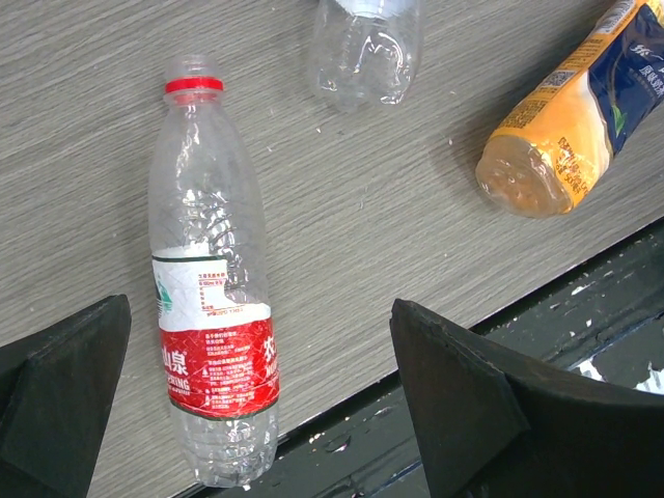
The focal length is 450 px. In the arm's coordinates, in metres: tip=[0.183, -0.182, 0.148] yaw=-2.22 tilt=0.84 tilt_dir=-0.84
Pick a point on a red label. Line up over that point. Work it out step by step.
Red label: pixel (219, 360)
Spot straight below the gripper: (228, 280)
Error right in the picture ≈ -0.005 m
Error up in the picture ≈ -0.040 m
Picture right, in the arm's axes = (cos(yaw), sin(yaw)) = (cos(-2.22), sin(-2.22)) = (-0.605, -0.797)
Picture up, in the arm's axes = (-sin(yaw), cos(yaw)) = (0.797, -0.605)
Move = error right × picture right + error up × picture up = -0.005 × (-0.605, -0.797) + (-0.040) × (0.797, -0.605) = (-0.029, 0.028) m
New position = tip + move = (0.183, -0.182) + (-0.029, 0.028) = (0.154, -0.154) m
Length of the move = √((-0.029)² + 0.028²) = 0.040 m
Lined up before moving (within 0.02 m)? 0.040 ≥ 0.02, so no
